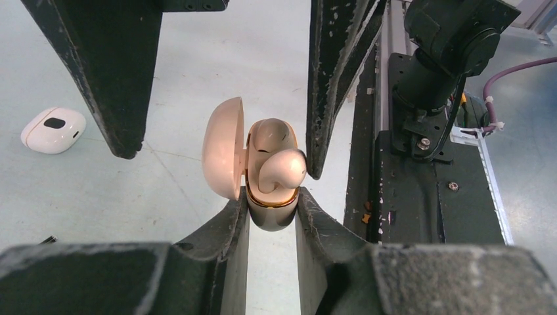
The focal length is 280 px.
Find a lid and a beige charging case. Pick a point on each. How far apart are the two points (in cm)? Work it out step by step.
Lid: at (222, 147), depth ≈ 10.6 cm
Beige charging case: at (272, 212), depth ≈ 11.0 cm
Gap in the image plane ≈ 3.1 cm
Depth gap = 11.0 - 10.6 = 0.4 cm
Straight-line distance = √(gap in the image plane² + depth gap²) = √(3.1² + 0.4²) = 3.1 cm
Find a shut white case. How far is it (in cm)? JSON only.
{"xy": [54, 128], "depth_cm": 27.5}
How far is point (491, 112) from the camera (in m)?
0.37
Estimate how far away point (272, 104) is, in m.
0.36
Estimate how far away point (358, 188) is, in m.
0.31
